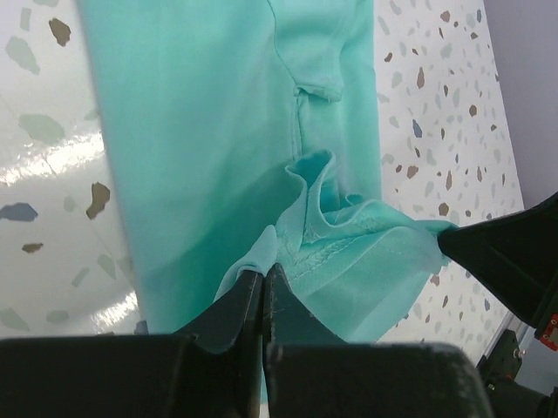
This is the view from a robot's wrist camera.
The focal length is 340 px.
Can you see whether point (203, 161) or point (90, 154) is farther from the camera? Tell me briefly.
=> Point (203, 161), by depth.
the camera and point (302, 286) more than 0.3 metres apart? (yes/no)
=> no
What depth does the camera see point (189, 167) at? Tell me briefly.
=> 0.207 metres.
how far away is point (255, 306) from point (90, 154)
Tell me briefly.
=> I get 0.139 metres.
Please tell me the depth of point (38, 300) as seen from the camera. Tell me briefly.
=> Around 0.167 metres.
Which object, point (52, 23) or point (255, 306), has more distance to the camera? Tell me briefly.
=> Point (52, 23), I'd say.
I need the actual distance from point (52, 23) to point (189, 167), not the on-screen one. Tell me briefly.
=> I'd say 0.096 metres.
